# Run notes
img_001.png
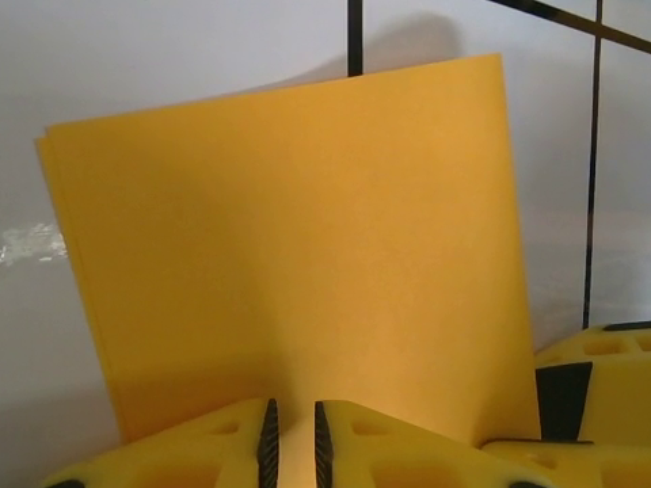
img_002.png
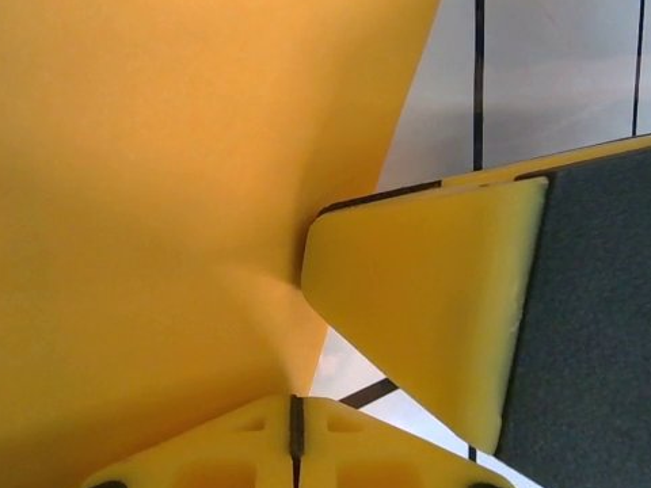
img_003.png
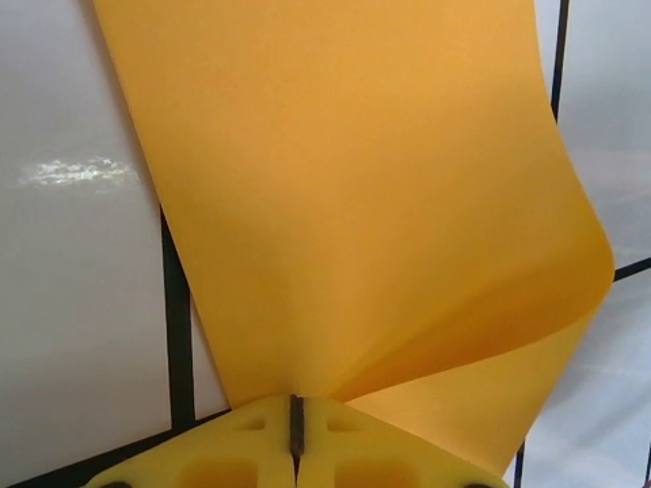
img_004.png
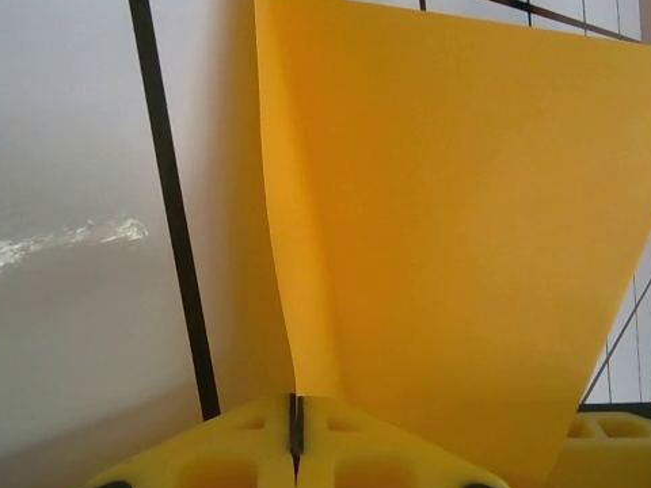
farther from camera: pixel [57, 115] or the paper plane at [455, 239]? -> paper plane at [455, 239]
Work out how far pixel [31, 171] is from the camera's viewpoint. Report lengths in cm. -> 7.0
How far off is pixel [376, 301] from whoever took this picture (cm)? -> 11.3
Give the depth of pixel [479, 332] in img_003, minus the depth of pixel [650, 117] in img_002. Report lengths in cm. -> -8.1
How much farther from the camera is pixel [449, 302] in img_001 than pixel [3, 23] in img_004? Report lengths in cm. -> 5.4
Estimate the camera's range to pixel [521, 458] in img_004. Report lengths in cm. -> 11.7
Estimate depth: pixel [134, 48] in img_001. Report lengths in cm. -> 7.5
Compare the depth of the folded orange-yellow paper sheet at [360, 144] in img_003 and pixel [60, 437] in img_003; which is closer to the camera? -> pixel [60, 437] in img_003
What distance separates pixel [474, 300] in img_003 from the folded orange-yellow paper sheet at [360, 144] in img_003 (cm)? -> 5.0
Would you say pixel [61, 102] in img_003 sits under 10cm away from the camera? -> Yes
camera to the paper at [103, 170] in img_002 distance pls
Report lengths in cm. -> 6.9
